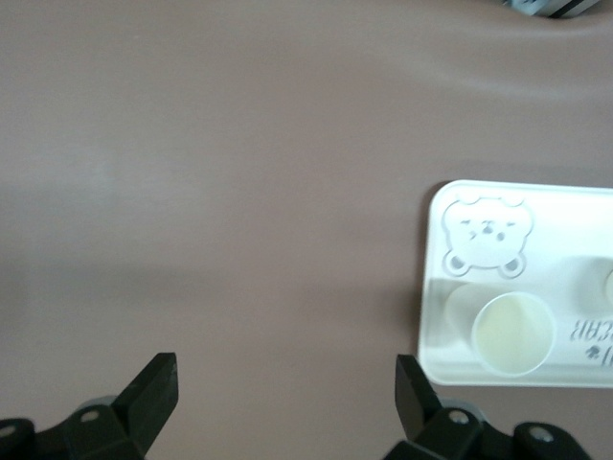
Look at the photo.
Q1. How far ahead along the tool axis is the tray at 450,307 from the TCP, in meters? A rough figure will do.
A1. I'd say 0.22 meters.

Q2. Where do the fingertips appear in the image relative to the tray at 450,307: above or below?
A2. In the image, the fingertips are below the tray at 450,307.

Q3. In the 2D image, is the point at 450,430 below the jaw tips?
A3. Yes.

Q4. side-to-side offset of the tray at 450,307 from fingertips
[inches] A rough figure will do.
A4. About 6 inches right.

